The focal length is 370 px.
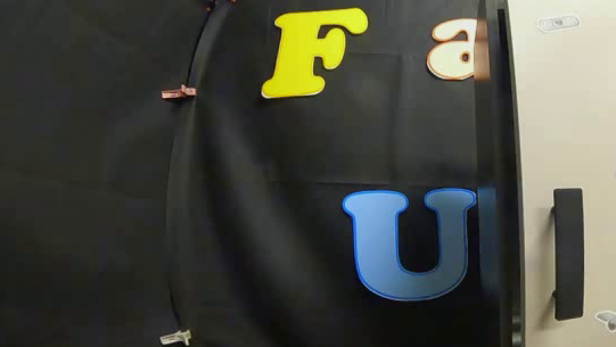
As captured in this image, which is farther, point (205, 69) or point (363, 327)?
point (205, 69)

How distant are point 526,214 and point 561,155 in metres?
0.089

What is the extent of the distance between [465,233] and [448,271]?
11.4 centimetres

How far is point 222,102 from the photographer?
1.022m

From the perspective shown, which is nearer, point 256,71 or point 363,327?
point 363,327

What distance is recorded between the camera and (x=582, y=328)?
0.287 m

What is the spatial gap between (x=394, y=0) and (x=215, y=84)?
23.45 inches

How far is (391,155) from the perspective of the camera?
0.898 metres

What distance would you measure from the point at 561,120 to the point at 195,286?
0.959 m

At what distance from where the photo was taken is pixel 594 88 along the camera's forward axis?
325mm

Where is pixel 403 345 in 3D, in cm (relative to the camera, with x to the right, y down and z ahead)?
(20.6, 49.4, 80.9)

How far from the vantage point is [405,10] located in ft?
3.205

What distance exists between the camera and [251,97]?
1.024 m

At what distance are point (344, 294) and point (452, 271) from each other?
280 mm

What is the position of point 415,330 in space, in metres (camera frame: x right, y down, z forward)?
(0.237, 0.446, 0.805)

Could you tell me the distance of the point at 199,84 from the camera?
1040 millimetres

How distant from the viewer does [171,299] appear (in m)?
0.916

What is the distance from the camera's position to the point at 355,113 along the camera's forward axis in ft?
3.104

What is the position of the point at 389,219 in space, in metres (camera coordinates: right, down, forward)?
(0.196, 0.125, 0.859)

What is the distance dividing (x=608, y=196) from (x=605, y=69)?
0.625 ft
